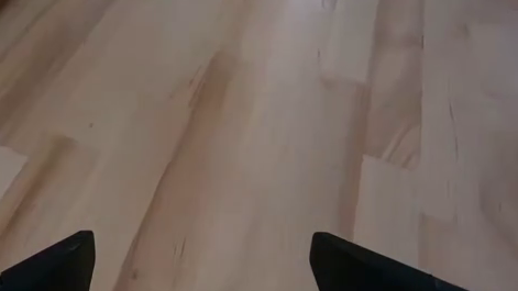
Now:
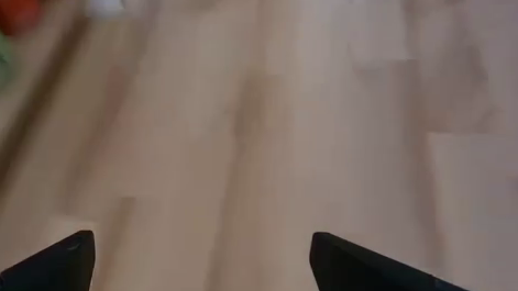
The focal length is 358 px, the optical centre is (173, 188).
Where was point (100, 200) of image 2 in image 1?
[34, 134]
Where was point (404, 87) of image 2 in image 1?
[354, 107]
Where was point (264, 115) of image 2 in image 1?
[224, 95]
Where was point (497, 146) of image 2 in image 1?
[413, 182]
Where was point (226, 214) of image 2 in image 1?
[162, 181]
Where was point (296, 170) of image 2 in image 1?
[240, 156]
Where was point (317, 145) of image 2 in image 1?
[265, 138]
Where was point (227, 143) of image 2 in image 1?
[181, 112]
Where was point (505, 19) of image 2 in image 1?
[446, 75]
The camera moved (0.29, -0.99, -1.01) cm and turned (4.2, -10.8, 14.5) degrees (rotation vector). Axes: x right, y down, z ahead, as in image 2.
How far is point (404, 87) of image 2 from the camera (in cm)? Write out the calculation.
Same point in image 1: (354, 107)
Lens distortion: small
With the camera's turn undone = (354, 107) rotated by (-4.2, 10.8, -14.5) degrees = (416, 71)
Disparity in y = 71 - 87 = -16 px
Pixels from centre = 71 - 188 = -117 px
Depth = (focal length * move down - pixels from centre * move ahead) / disparity = (358 * (-0.99) - (-117) * (-1.01)) / (-16) = (-354.42 - 118.17) / (-16) = -472.59 / (-16) = 29.5 cm
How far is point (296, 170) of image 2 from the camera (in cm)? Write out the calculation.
Same point in image 1: (240, 156)
Lens distortion: small
With the camera's turn undone = (240, 156) rotated by (-4.2, 10.8, -14.5) degrees = (304, 156)
Disparity in y = 156 - 170 = -14 px
Pixels from centre = 156 - 188 = -32 px
Depth = (focal length * move down - pixels from centre * move ahead) / disparity = (358 * (-0.99) - (-32) * (-1.01)) / (-14) = (-354.42 - 32.32) / (-14) = -386.74 / (-14) = 27.6 cm
